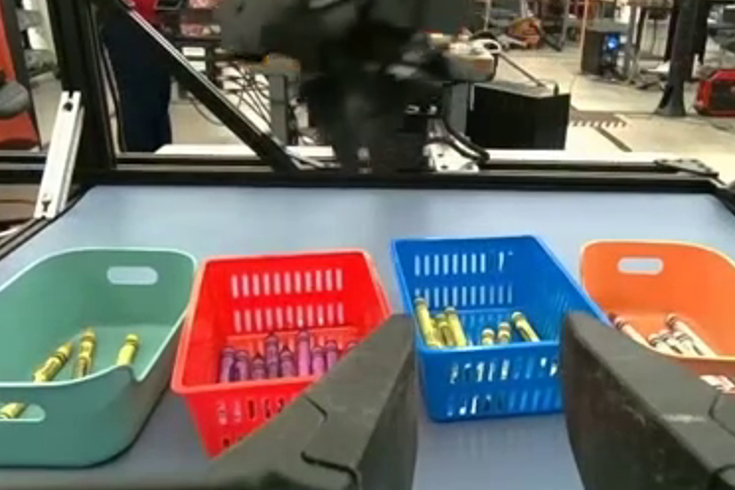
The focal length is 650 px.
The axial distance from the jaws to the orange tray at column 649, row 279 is 0.34 metres.
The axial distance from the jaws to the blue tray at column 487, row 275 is 0.35 metres.
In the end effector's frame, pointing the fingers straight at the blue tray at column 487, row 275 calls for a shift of 0.03 metres to the right and 0.13 metres down.
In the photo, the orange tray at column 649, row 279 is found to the right of the gripper.
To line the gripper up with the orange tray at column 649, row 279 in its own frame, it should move 0.15 metres to the right and 0.13 metres down.
